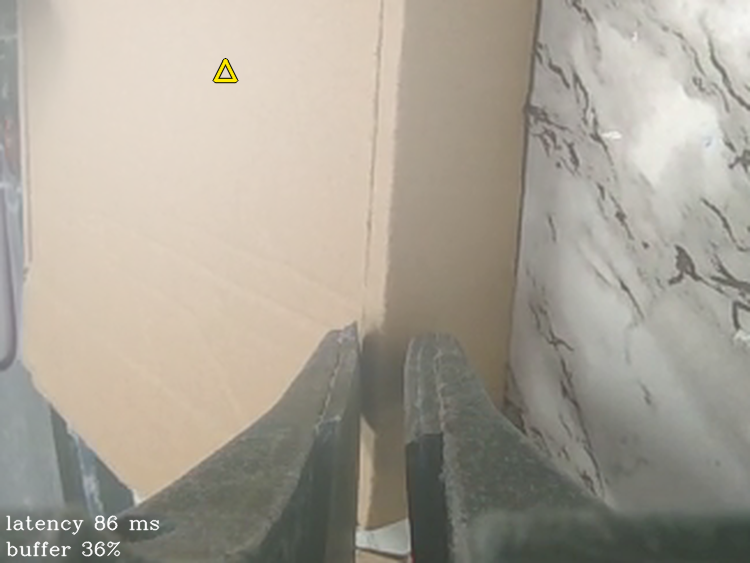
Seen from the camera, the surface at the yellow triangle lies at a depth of 7.1 inches.
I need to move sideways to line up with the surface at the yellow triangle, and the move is 1.3 inches to the left.
